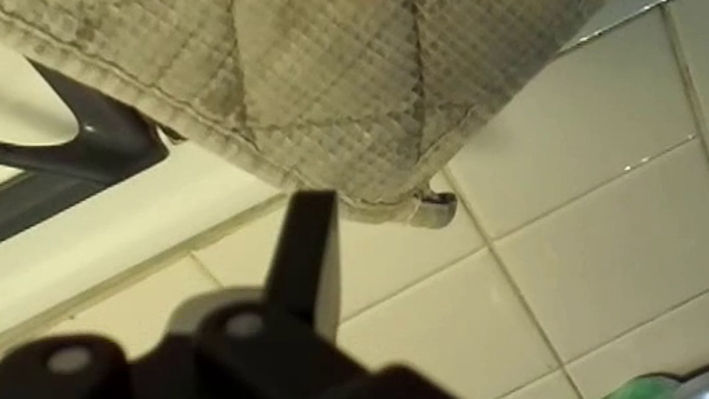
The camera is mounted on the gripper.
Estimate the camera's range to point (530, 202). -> Estimated at 45.5 cm.
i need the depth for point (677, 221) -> The camera is 48.0 cm from point (677, 221).
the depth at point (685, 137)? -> Roughly 44.6 cm from the viewpoint.
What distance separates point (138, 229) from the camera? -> The camera is 42.5 cm from point (138, 229).
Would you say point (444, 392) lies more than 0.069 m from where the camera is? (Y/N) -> Y.
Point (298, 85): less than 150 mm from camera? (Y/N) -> N.
